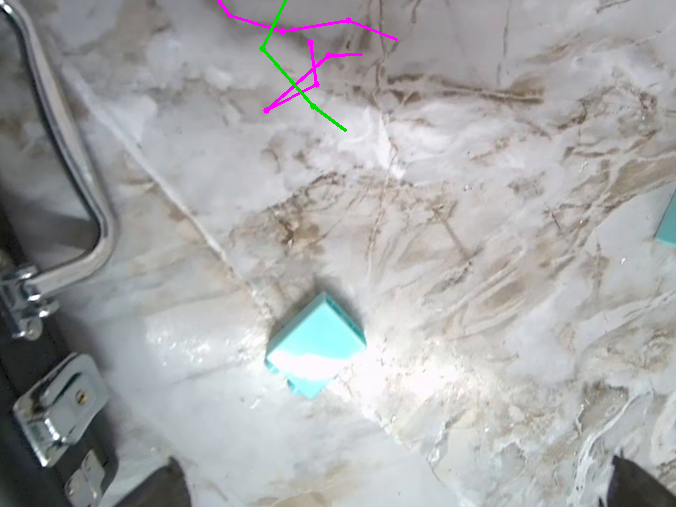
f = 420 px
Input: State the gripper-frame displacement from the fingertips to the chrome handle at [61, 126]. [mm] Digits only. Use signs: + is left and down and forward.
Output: [+140, -50, +116]
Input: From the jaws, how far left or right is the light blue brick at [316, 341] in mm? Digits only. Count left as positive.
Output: +39
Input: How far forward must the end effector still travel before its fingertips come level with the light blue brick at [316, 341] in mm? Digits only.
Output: 100
